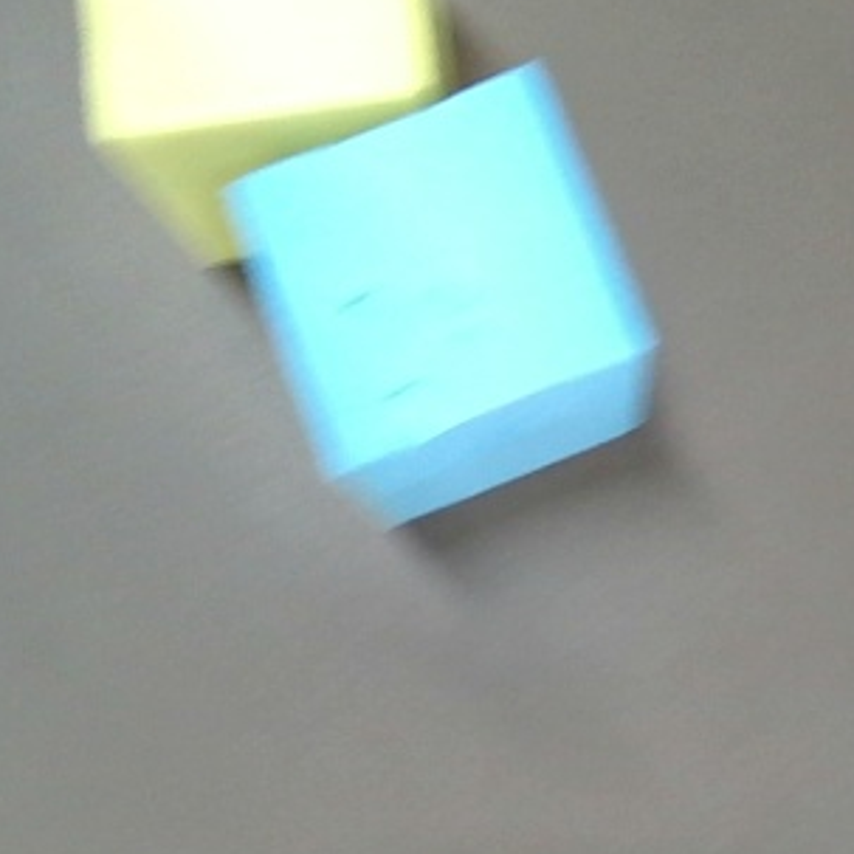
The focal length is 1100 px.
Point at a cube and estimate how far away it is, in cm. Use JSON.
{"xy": [255, 26], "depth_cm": 20.3}
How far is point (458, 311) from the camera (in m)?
0.198
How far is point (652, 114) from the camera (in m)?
0.263
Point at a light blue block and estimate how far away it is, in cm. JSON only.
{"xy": [441, 277], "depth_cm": 19.9}
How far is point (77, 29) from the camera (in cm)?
26.9
